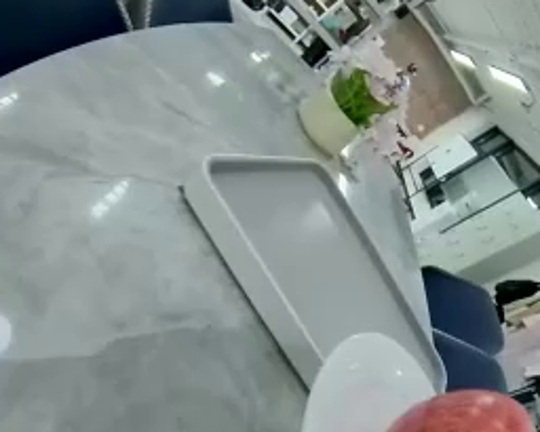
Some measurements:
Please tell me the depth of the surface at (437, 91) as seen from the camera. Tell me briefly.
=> Somewhere near 642.3cm.
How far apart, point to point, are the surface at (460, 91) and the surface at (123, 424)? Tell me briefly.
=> Approximately 786.2cm.
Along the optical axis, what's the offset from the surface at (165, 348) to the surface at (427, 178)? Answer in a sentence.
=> My estimate is 567.1cm.
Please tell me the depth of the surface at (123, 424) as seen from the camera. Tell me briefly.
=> Looks like 14.0cm.
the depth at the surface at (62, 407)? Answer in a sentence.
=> I'd estimate 12.7cm.
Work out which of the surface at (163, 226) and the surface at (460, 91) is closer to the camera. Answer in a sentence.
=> That would be the surface at (163, 226).
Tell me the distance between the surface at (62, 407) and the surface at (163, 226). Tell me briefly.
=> Around 14.9cm.
